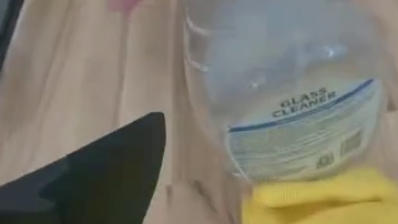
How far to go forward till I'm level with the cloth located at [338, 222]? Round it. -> roughly 3 in
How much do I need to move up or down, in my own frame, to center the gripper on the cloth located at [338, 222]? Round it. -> down 5 in
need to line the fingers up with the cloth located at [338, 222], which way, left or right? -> right
